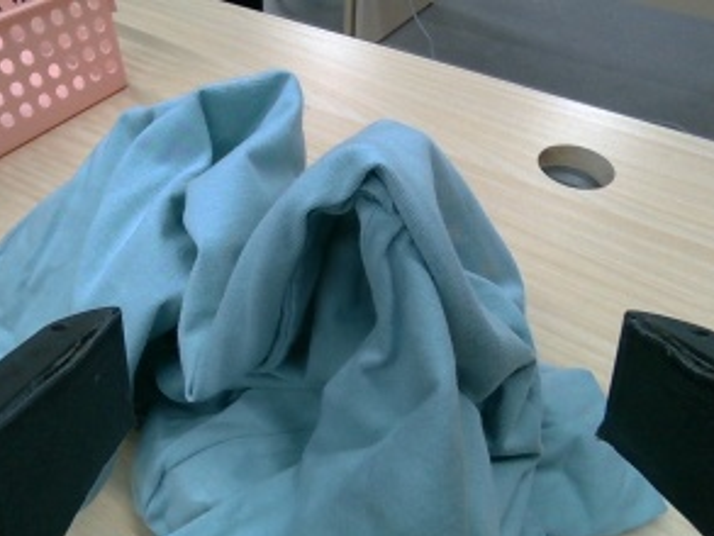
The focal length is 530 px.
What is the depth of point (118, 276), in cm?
16.5
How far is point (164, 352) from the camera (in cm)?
19.8
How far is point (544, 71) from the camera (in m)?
1.767
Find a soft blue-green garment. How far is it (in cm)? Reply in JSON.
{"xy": [371, 451], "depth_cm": 13.5}
